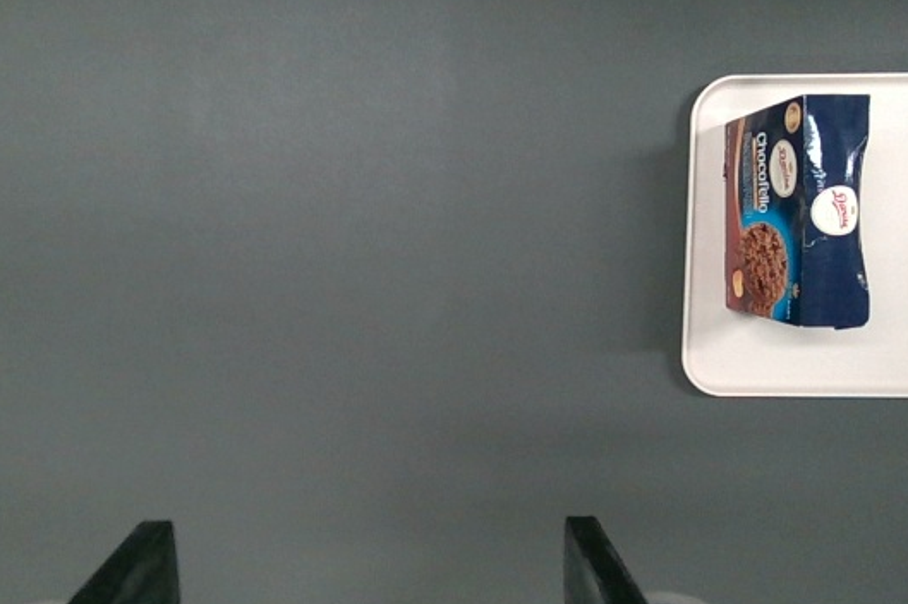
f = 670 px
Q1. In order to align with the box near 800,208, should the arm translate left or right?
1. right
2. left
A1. 1

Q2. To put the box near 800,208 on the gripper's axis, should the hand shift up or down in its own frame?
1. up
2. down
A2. 1

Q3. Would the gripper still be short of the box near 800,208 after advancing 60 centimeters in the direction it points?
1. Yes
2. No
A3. 2

